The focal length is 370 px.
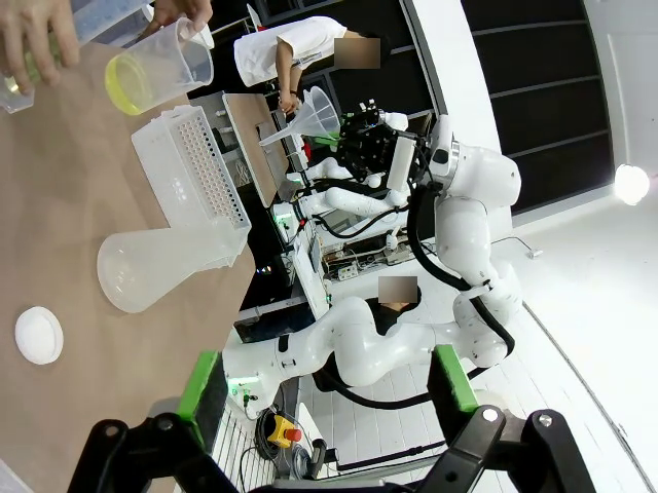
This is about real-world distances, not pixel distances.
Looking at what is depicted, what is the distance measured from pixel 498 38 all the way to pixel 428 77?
1048 millimetres

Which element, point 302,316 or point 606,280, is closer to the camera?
point 302,316

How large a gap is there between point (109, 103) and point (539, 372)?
3191mm

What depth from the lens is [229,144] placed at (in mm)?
2033

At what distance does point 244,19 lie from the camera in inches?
137.80

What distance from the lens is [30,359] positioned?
0.244 meters

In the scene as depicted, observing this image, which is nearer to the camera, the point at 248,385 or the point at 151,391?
the point at 151,391

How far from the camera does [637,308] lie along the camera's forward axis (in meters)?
2.538

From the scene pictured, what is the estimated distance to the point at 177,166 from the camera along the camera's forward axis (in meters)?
0.557

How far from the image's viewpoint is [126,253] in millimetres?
397

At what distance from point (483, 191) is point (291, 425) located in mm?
816

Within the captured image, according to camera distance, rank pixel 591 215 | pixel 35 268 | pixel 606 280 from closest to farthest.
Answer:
pixel 35 268
pixel 606 280
pixel 591 215

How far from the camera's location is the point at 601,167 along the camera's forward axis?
412.0cm

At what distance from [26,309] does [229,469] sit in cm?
65.9

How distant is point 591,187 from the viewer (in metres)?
4.247

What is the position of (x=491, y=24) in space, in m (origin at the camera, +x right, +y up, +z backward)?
(1.983, 2.756, -3.562)

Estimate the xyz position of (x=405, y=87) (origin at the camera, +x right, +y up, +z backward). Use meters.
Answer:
(0.975, 2.052, -4.234)

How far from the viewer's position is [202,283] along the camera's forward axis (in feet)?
2.146

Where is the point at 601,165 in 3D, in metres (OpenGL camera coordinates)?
(3.857, 1.227, -4.107)

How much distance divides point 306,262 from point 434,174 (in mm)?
1702

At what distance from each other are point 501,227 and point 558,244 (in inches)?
32.79

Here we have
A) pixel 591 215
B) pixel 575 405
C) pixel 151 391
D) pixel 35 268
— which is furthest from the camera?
pixel 591 215

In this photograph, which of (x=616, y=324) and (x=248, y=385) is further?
(x=616, y=324)
